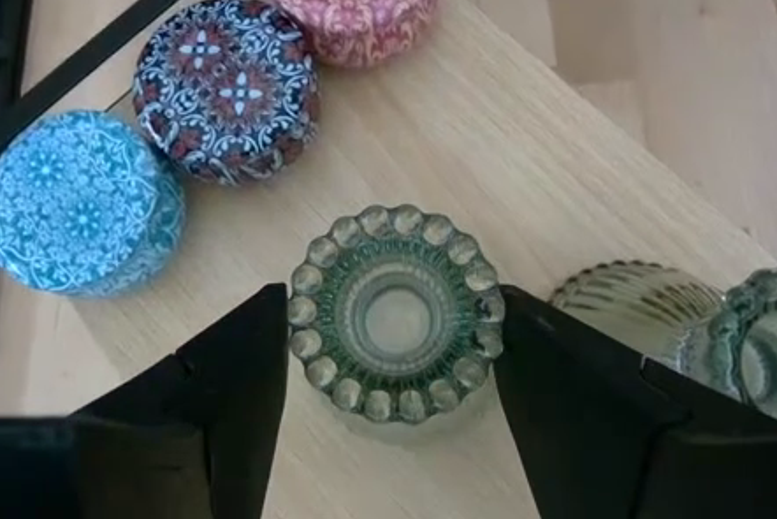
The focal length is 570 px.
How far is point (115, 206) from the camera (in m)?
0.182
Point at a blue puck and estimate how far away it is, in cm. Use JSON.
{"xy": [83, 203], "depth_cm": 18.4}
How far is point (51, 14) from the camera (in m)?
0.434
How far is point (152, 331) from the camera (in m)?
0.209
